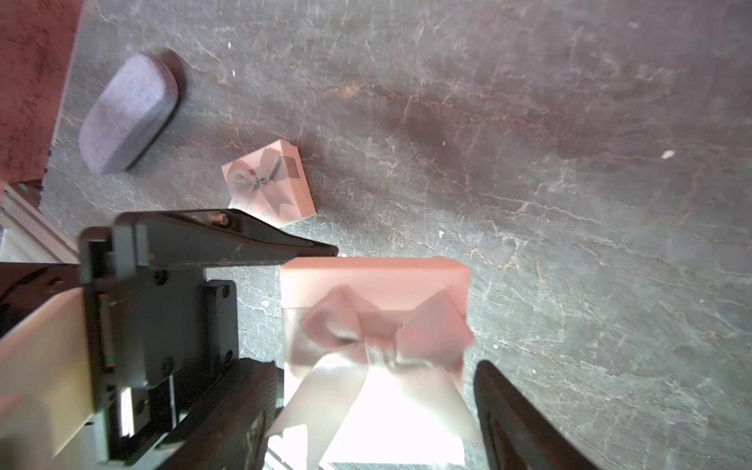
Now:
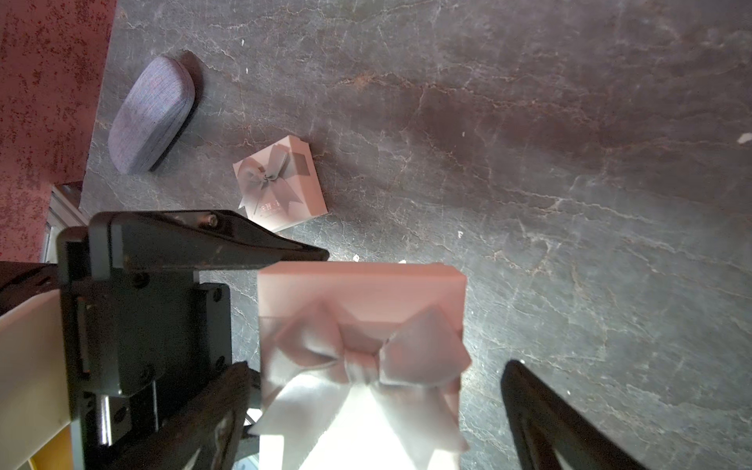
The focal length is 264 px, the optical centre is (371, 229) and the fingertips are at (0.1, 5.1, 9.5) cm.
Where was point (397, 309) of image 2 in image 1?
[409, 297]
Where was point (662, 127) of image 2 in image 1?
[606, 143]
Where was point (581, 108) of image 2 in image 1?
[543, 124]
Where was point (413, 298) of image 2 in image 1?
[422, 287]
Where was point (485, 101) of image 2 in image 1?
[463, 114]
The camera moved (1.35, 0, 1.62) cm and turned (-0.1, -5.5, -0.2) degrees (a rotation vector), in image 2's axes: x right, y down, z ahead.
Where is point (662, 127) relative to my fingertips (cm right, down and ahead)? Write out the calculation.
In image 1: (606, 143)
Lens distortion: small
With the camera's turn undone = (606, 143) rotated by (0.1, 5.5, 0.2) degrees = (656, 135)
Parallax in y = 135 - 127 = 8 px, too small to triangulate
Estimated depth ≈ 18.1 cm
Right of the camera ≈ 20.1 cm
Down from the camera ≈ -6.5 cm
From the fingertips = (right, down, depth) - fingertips = (20.1, -6.5, 18.1) - (0.1, 5.1, 9.5) = (20.0, -11.6, 8.6) cm
Would the fingertips close on that exact spot? no
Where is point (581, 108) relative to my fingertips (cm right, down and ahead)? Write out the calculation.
In image 1: (543, 124)
Lens distortion: small
With the camera's turn undone = (543, 124) rotated by (0.1, 5.5, 0.2) degrees = (582, 117)
Parallax in y = 117 - 108 = 9 px, too small to triangulate
Estimated depth ≈ 19.5 cm
Right of the camera ≈ 15.6 cm
Down from the camera ≈ -8.4 cm
From the fingertips = (right, down, depth) - fingertips = (15.6, -8.4, 19.5) - (0.1, 5.1, 9.5) = (15.5, -13.5, 10.0) cm
Would the fingertips close on that exact spot? no
